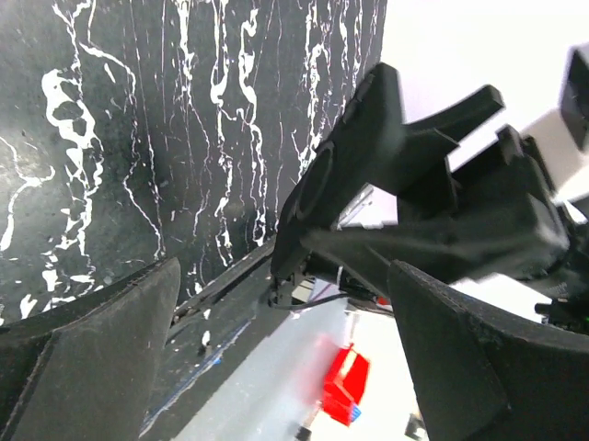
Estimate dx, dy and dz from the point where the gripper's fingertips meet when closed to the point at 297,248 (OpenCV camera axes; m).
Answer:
(0.008, -0.002, 0.078)

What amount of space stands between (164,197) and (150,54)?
10.1cm

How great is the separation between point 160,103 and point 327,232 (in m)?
0.150

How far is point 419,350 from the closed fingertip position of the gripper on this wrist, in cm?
6.0

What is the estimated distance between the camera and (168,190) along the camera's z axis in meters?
0.280

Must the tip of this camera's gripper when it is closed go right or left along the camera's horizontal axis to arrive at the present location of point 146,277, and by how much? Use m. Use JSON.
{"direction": "left", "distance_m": 0.044}

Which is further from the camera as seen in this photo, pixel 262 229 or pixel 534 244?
pixel 262 229

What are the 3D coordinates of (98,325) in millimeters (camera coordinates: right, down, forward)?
(-46, 25, 87)

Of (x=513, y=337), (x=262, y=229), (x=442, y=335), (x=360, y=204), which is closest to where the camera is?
(x=513, y=337)

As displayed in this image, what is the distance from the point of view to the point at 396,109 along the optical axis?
0.177 metres

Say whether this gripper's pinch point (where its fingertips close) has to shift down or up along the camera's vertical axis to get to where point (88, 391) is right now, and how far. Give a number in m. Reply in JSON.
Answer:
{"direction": "down", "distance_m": 0.021}

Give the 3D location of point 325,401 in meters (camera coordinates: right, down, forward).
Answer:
(0.093, 0.439, 0.885)

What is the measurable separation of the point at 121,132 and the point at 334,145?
13.7 cm

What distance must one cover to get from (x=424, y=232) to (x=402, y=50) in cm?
54.5

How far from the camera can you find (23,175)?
18.8 cm

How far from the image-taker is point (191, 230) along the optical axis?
12.42 inches

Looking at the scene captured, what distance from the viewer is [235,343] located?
433mm

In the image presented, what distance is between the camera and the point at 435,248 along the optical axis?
0.188 metres

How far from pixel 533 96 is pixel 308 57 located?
1.257 ft

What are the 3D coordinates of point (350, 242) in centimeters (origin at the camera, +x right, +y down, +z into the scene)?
(3.6, 1.1, 20.8)

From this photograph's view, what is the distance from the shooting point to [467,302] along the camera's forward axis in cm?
9.6

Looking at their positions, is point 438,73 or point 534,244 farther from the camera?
point 438,73

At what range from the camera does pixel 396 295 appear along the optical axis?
0.141m

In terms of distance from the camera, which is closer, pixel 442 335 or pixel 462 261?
pixel 442 335

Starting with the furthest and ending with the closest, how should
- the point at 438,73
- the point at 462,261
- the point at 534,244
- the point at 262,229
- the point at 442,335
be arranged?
the point at 438,73 > the point at 262,229 > the point at 462,261 > the point at 534,244 > the point at 442,335

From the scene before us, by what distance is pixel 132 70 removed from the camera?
227 millimetres

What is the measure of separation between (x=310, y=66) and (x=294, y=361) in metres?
0.480
